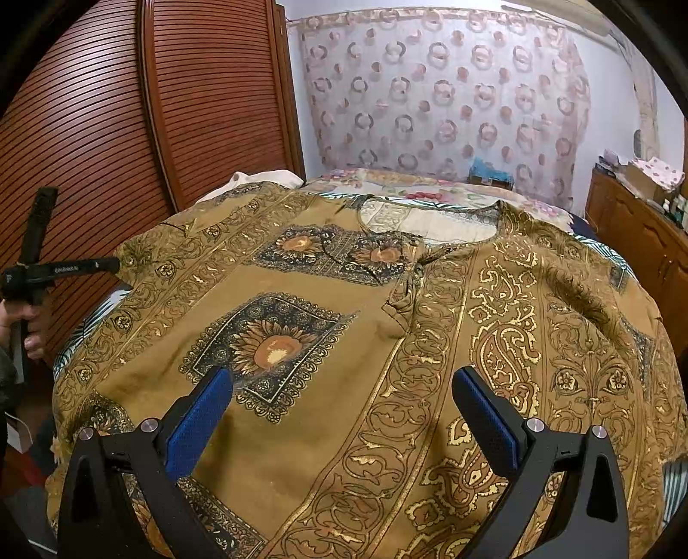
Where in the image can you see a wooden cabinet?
(636, 232)

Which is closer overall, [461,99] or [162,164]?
[162,164]

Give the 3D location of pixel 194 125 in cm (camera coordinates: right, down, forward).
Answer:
(-53.8, -60.3, 71.3)

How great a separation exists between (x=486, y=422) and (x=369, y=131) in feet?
7.305

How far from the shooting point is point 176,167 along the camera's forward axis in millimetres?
716

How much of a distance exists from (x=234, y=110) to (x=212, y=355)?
43.02 inches

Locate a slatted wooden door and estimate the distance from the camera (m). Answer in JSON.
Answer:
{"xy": [194, 108], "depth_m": 0.682}

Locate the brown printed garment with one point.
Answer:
(344,344)

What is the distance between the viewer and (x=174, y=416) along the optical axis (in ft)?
0.229

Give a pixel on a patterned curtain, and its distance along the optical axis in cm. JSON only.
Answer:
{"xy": [451, 95], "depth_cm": 141.7}

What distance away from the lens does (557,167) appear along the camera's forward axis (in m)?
1.329

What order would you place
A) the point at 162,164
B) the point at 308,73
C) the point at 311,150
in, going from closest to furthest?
1. the point at 162,164
2. the point at 308,73
3. the point at 311,150

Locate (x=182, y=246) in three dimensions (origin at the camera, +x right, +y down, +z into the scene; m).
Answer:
(-0.213, -0.061, 0.306)

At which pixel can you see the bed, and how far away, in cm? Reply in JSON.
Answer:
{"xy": [429, 189], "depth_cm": 124.1}

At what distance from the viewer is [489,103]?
133.5cm

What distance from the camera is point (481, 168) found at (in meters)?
1.624

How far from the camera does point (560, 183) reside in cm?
138.4

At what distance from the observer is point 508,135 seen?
55.69 inches

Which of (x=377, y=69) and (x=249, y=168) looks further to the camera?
(x=377, y=69)

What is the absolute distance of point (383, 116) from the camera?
172.9 cm

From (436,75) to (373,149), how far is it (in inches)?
32.67

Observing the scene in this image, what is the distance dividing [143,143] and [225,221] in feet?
2.158
